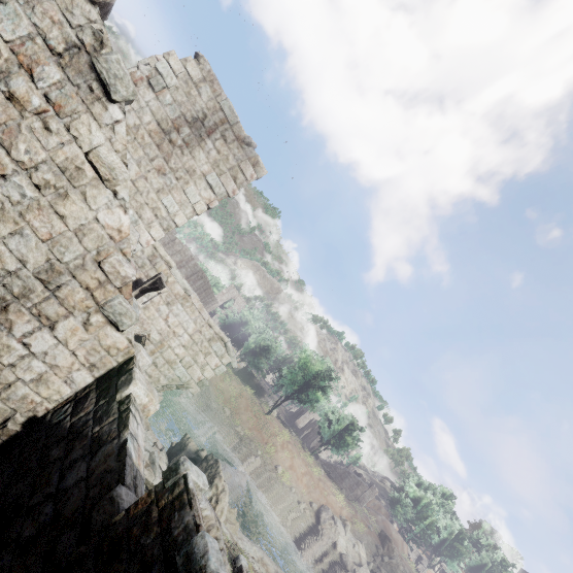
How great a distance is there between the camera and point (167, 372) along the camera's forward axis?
41.9ft

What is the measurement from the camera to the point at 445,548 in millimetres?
80359

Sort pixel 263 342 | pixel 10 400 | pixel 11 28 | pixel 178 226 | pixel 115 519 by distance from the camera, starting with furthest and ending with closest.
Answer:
pixel 263 342, pixel 178 226, pixel 10 400, pixel 11 28, pixel 115 519

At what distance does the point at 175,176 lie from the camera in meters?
10.6

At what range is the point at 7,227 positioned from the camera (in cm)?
530

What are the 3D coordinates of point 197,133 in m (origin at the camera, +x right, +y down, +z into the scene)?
(-2.98, -5.05, 10.63)

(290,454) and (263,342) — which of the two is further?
(263,342)

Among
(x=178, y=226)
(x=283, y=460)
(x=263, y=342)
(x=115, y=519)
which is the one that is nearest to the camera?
(x=115, y=519)

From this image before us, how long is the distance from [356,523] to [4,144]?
55449 millimetres

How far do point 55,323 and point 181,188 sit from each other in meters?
6.19

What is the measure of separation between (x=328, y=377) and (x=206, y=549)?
46557 millimetres

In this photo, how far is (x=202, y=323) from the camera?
42.5 feet

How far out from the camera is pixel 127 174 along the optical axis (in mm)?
5865

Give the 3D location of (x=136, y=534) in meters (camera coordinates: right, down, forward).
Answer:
(-1.47, 2.40, 3.20)

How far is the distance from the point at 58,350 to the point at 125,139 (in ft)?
13.8

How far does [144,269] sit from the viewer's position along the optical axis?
11.8 metres

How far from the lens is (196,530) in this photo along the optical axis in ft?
9.83

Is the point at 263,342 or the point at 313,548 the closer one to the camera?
the point at 313,548

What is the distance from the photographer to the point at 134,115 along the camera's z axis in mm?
9835

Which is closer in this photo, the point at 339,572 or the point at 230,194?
the point at 230,194

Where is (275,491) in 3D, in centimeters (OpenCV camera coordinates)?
(-146, 2405, 3939)

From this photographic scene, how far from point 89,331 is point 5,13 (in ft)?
17.1

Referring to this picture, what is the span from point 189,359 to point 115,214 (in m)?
8.13
